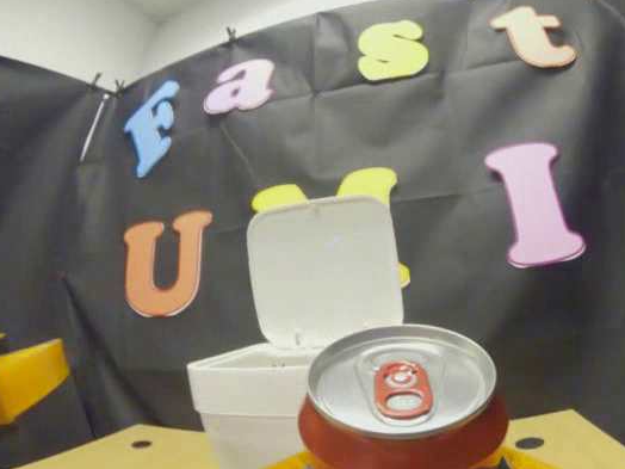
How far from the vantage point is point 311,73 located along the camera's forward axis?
996mm

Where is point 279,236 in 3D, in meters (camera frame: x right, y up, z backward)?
(-0.042, -0.003, -0.479)

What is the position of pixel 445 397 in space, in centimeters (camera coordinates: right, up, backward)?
(3.3, -4.8, -8.5)

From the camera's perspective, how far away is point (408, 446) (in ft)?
0.25

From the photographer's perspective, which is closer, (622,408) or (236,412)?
(236,412)

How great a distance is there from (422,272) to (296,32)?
3.105 feet

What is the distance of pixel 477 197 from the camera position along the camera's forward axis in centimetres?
71.9

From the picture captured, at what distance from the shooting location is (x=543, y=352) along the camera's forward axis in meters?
0.61

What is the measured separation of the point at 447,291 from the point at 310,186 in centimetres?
40.5

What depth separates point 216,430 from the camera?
0.29m

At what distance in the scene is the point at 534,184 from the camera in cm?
66.5

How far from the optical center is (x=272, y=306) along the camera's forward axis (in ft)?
1.54

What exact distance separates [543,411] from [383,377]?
0.76 metres

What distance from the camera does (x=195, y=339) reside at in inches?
35.37

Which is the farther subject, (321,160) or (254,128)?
(254,128)

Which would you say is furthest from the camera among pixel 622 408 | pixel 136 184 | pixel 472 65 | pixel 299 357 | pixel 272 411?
pixel 136 184

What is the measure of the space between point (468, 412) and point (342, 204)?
393 mm

